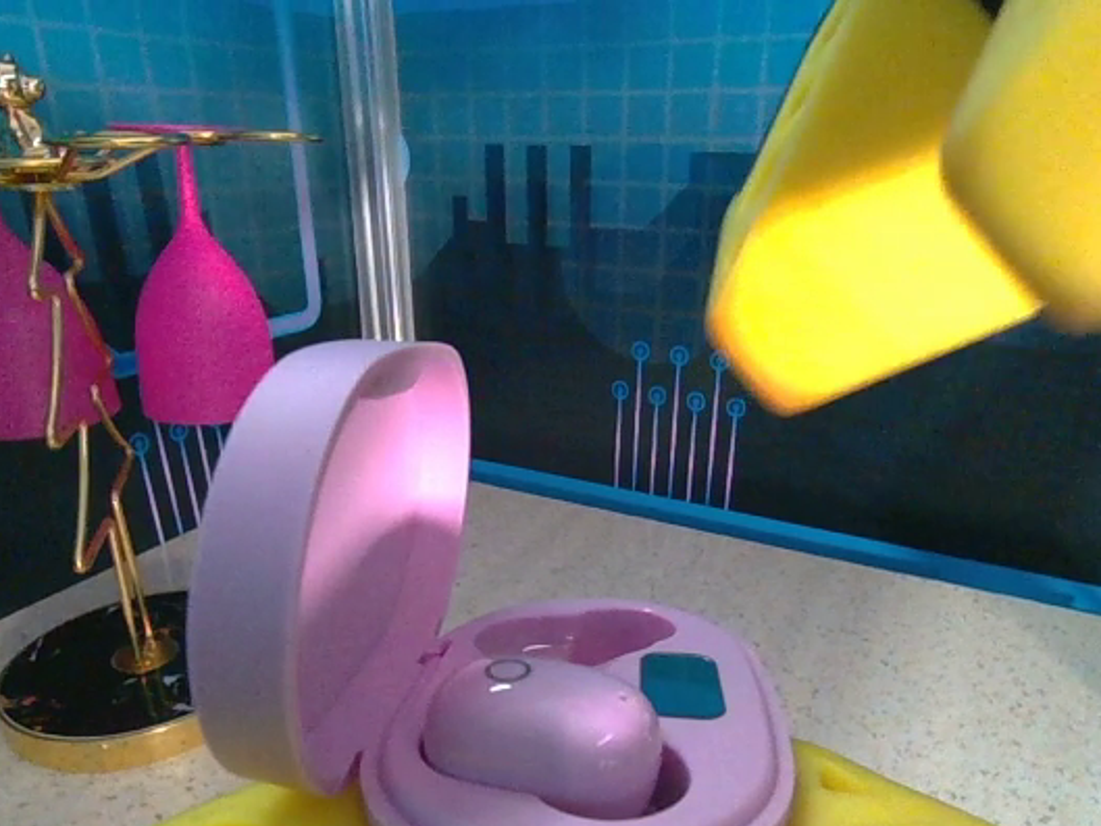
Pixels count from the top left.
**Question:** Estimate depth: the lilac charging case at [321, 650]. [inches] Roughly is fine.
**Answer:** about 3 in

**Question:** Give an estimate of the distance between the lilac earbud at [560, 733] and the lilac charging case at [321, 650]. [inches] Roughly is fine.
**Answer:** about 1 in

